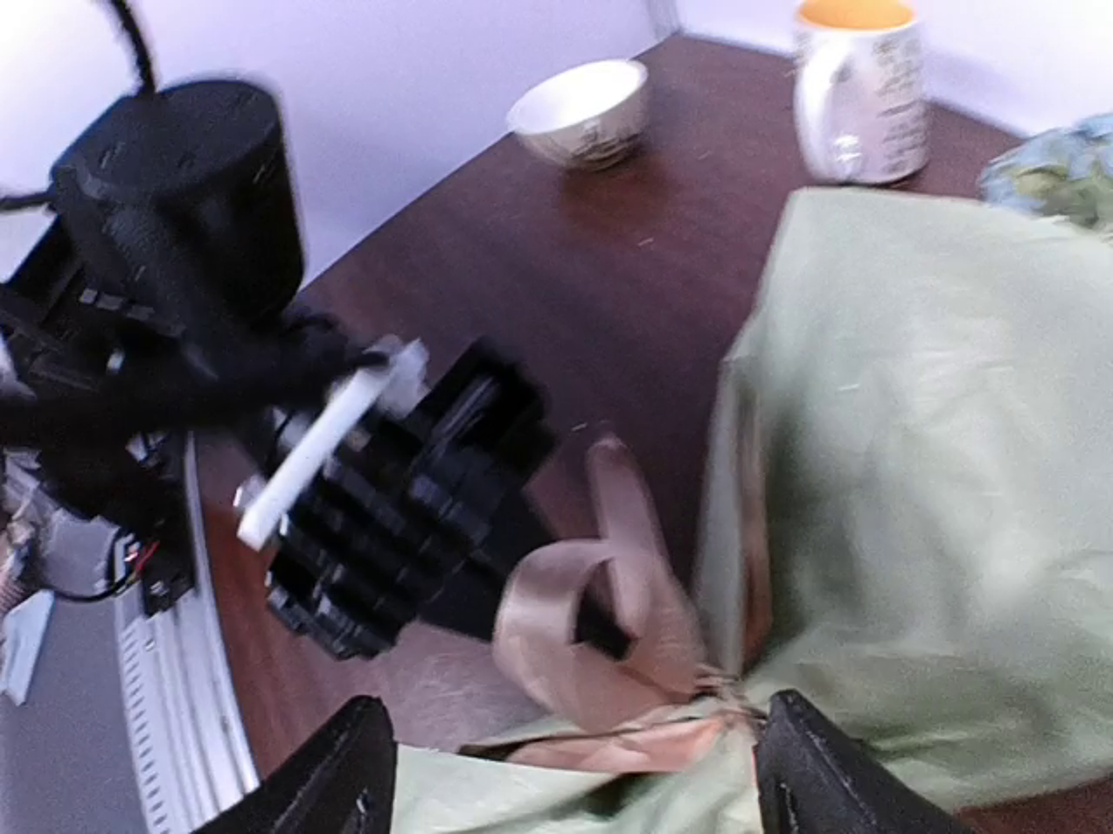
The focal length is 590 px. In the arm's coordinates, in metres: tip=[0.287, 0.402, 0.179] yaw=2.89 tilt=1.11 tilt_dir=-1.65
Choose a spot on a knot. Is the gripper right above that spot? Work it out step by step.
Knot: pixel (705, 704)
Spot straight below the gripper: (686, 761)
Offset right in the image ≈ 0.008 m
Offset up in the image ≈ 0.021 m
Image right, in the arm's axes = (cos(yaw), sin(yaw)) = (cos(2.89), sin(2.89)) = (-0.969, 0.249)
Image up, in the arm's axes = (-sin(yaw), cos(yaw)) = (-0.249, -0.969)
Move = offset right × image right + offset up × image up = 0.008 × (-0.969, 0.249) + 0.021 × (-0.249, -0.969) = (-0.013, -0.018) m
Target = tip + move = (0.287, 0.402) + (-0.013, -0.018) = (0.274, 0.384) m
Length of the move = √((-0.013)² + (-0.018)²) = 0.022 m
Lined up (within 0.02 m)? 0.022 ≥ 0.02, so no
